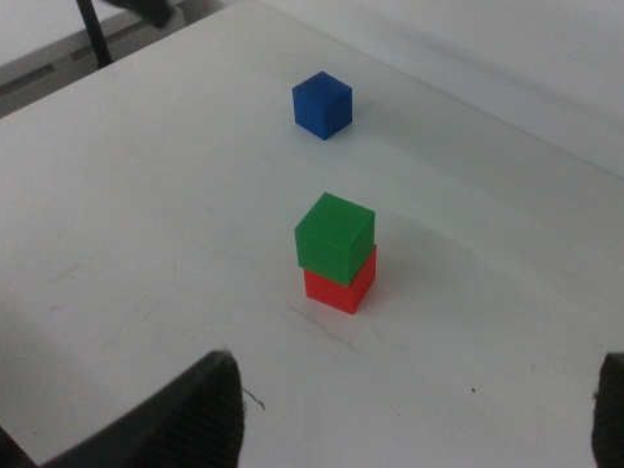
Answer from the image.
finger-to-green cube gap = 0.377 m
